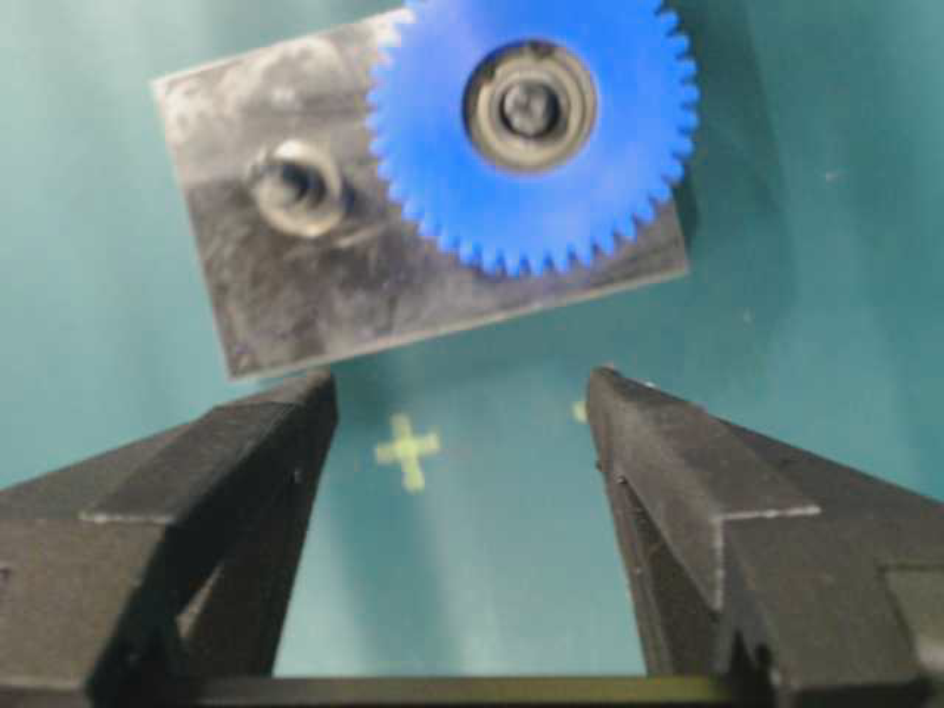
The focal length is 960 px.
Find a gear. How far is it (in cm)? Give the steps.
Location: (533, 124)
Endpoints: (375, 137), (691, 137)
Size in the image = 691 − 375 = 316 px
Actual size ≈ 8.1 cm
Depth = focal length × actual size / size in the image = 960 × 8.1 / 316 = 24.6 cm
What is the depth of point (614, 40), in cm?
24.2
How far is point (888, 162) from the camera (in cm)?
30.7
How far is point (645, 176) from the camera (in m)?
0.243
